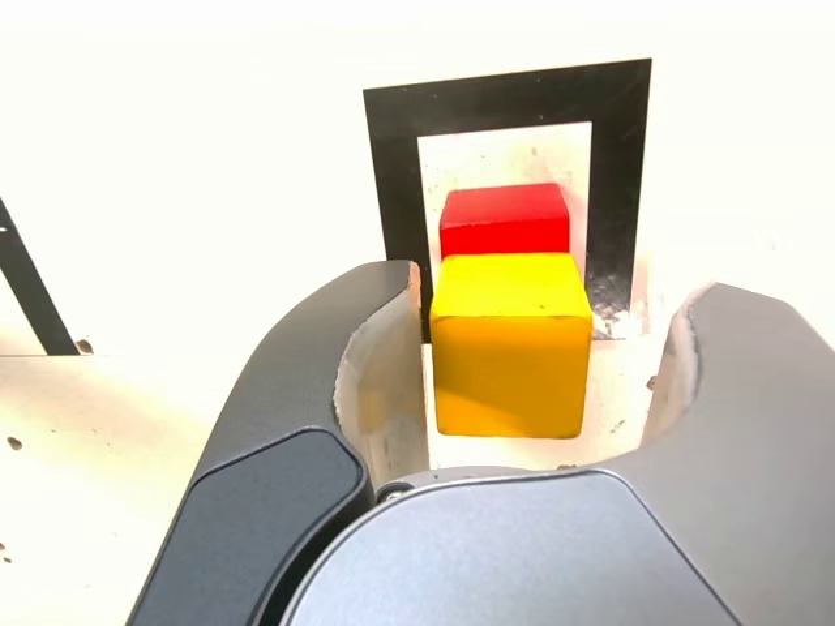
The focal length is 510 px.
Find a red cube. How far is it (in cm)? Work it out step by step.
Position in the image: (523, 218)
Endpoints: (440, 223), (568, 217)
Apparent size = sqrt((568 - 440)^2 + (223 - 217)^2) = 128 px
True size ≈ 3.9 cm
Depth = focal length * true size / apparent size = 510 * 3.9 / 128 = 15.5 cm
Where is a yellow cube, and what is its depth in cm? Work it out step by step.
Position in the image: (512, 313)
Endpoints: (432, 345), (590, 345)
Apparent size = 590 - 432 = 158 px
True size ≈ 3.9 cm
Depth = focal length * true size / apparent size = 510 * 3.9 / 158 = 12.6 cm
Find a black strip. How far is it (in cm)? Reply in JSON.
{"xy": [50, 325], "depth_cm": 25.3}
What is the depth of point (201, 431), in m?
0.27
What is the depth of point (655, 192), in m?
0.18
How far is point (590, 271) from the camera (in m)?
0.20
